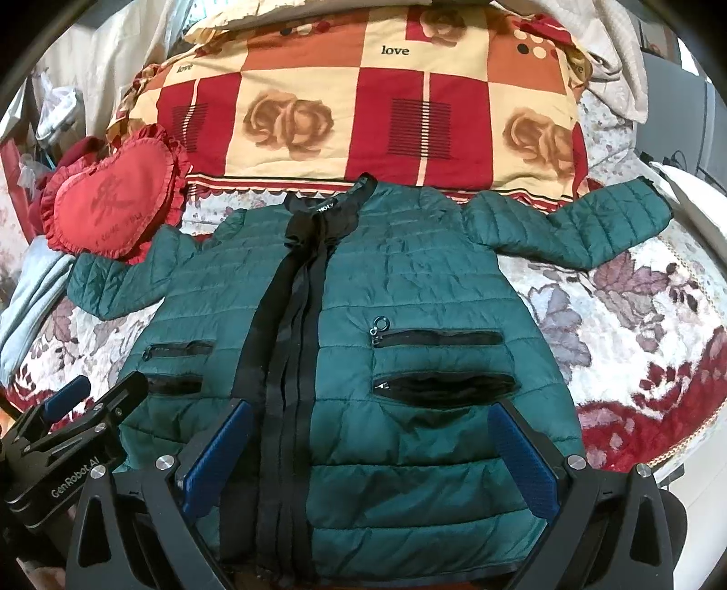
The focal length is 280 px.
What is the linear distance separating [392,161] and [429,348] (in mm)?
401

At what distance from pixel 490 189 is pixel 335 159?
30.1 centimetres

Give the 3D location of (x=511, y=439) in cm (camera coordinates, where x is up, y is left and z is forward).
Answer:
(-4.3, -5.3, 8.5)

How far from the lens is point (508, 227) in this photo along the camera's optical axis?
32.1cm

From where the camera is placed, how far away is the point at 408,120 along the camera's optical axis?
17.14 inches

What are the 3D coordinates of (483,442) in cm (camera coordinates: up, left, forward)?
(-8.2, -8.0, 16.6)

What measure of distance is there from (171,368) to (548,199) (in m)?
0.654

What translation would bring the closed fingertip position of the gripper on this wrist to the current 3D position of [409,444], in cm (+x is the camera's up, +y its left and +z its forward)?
(-4.7, -2.9, 4.8)

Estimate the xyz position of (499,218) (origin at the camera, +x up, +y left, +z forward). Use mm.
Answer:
(140, -181, 332)

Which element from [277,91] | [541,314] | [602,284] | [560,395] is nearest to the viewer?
[560,395]

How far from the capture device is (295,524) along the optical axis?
15.5cm

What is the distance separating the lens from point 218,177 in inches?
19.29

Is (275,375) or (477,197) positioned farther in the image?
(477,197)

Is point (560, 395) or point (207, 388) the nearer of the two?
point (560, 395)

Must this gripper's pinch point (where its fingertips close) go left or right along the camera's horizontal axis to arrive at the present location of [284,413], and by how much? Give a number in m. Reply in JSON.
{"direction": "left", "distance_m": 0.063}

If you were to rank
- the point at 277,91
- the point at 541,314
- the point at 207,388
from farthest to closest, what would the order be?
1. the point at 277,91
2. the point at 541,314
3. the point at 207,388

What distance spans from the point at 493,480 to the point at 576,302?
258 millimetres

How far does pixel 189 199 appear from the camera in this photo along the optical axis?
510mm

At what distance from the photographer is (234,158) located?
47.5 centimetres

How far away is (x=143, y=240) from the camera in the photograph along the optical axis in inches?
18.91

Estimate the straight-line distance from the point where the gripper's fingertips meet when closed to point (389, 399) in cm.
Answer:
7.4

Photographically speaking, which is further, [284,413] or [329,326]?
[329,326]

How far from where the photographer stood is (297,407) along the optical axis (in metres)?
0.200

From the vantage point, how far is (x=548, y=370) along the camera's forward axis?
0.618ft

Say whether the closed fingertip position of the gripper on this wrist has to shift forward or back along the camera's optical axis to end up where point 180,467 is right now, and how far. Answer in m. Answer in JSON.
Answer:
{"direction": "back", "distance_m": 0.068}

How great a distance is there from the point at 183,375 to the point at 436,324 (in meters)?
0.244

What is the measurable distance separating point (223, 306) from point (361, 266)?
16.1 cm
